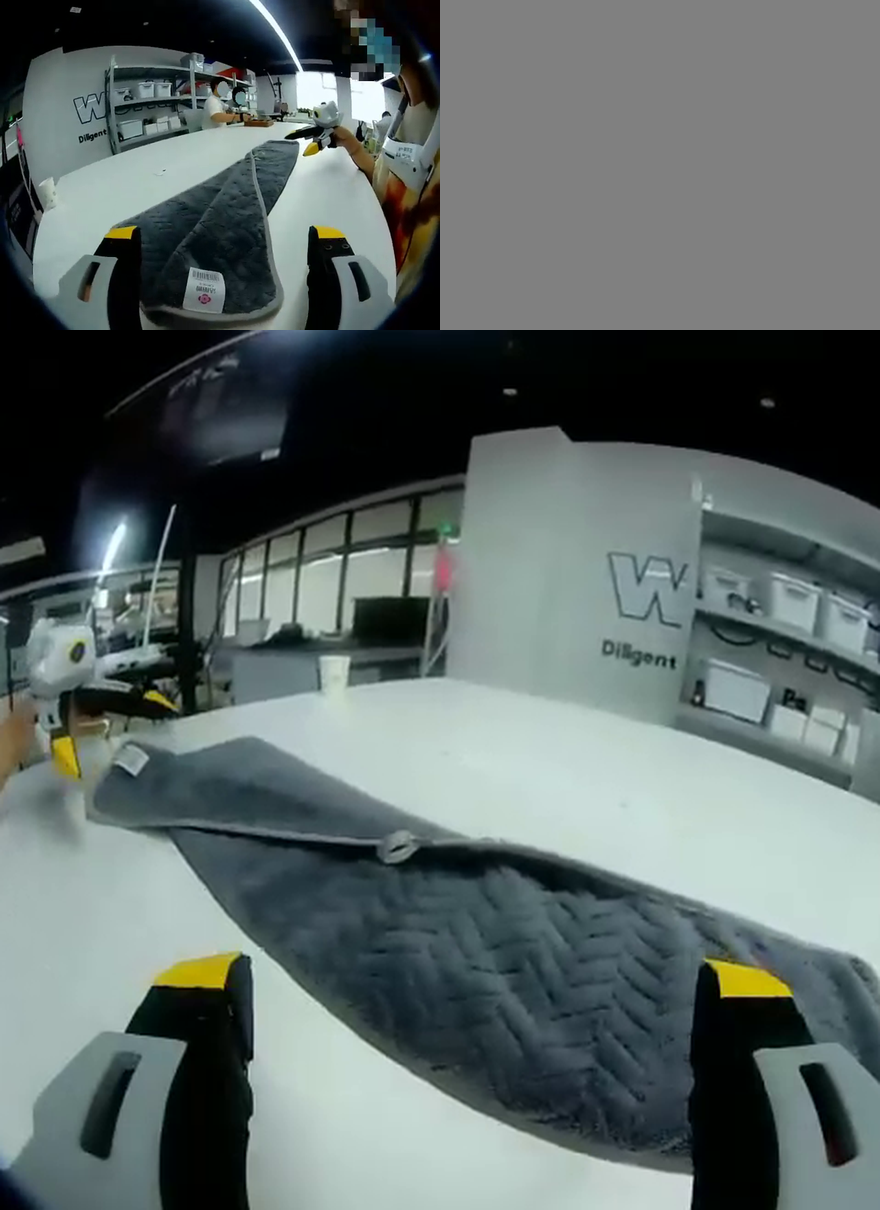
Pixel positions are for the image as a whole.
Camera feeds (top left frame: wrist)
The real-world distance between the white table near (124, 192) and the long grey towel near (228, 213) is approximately 0.3 m.
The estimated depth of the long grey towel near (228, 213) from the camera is 0.2 m.
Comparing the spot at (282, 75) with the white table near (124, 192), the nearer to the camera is the white table near (124, 192).
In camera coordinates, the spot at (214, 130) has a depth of 1.3 m.
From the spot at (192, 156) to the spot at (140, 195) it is 0.3 m.
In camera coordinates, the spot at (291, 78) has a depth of 4.8 m.
